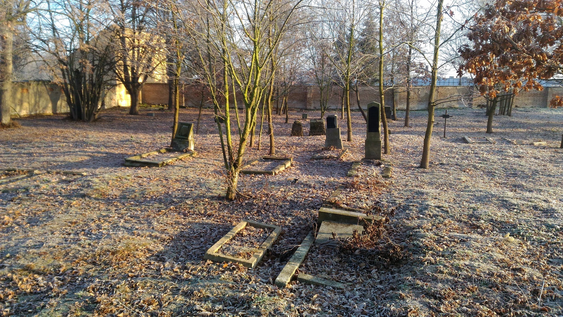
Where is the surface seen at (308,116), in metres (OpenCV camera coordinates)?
(1.95, -3.08, 26.30)

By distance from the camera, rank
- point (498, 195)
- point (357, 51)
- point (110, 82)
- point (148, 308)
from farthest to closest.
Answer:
point (110, 82)
point (357, 51)
point (498, 195)
point (148, 308)

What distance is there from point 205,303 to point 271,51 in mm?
3865

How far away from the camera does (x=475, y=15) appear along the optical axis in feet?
17.4

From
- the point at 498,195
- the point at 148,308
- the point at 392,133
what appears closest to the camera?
the point at 148,308

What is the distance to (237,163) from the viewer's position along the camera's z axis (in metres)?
6.12

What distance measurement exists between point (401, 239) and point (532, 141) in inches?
468

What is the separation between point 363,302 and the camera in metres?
3.27

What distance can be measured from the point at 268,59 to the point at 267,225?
2.88 meters

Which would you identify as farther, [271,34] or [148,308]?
[271,34]

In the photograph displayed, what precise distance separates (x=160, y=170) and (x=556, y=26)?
8.22 metres

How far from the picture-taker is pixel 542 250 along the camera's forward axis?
13.0 feet

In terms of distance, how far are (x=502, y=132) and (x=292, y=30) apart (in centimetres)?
1279

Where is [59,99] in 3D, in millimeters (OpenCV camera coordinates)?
(-13854, -3647, 22500)

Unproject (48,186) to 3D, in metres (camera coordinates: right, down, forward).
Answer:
(-4.53, 0.54, 7.01)

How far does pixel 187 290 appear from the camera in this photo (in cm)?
348

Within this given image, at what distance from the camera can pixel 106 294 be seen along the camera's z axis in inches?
133

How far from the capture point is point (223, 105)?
25.5 meters

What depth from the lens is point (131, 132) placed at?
15.7 m

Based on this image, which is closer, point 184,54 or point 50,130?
point 184,54

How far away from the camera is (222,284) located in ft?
11.8

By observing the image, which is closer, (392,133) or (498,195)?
(498,195)

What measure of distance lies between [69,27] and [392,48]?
556 inches
